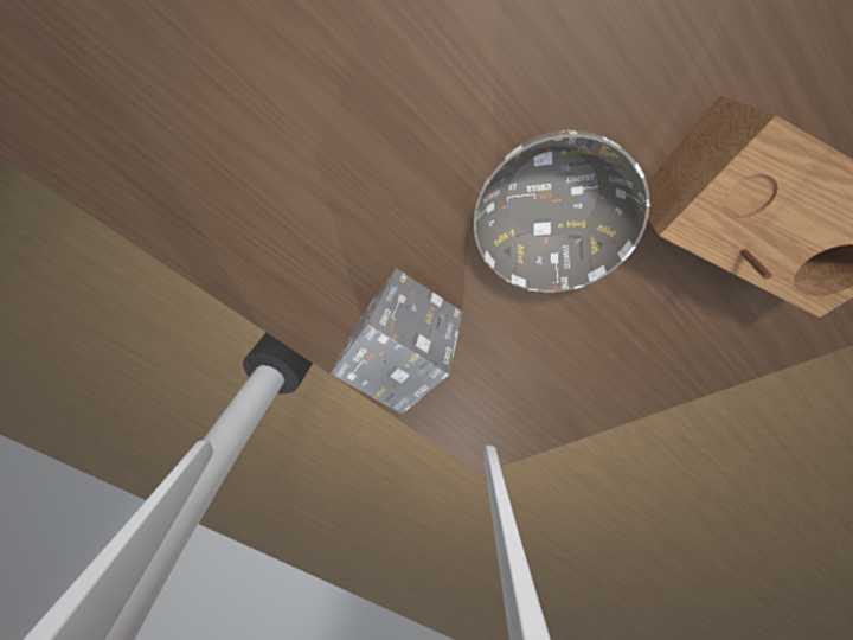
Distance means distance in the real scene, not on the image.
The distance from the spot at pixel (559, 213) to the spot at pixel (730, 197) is 11.9 centimeters.
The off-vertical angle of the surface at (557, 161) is 90°.
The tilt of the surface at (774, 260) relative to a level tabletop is 0°.
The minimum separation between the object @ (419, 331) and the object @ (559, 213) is 9.4 centimeters.
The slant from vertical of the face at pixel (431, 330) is 0°.
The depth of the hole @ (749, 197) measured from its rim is 0.3 centimeters.
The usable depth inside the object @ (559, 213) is 5.6 centimeters.
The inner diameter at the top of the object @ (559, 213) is 12.0 centimeters.
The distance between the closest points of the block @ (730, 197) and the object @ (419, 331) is 19.9 centimeters.
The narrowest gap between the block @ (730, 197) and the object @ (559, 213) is 0.6 centimeters.
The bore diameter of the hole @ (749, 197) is 2.7 centimeters.
